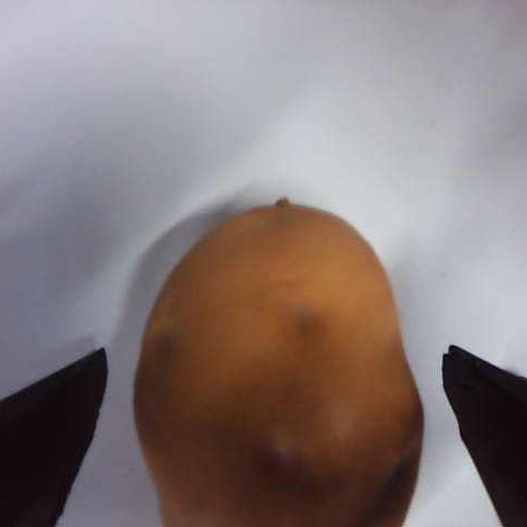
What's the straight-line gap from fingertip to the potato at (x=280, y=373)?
3.3 cm.

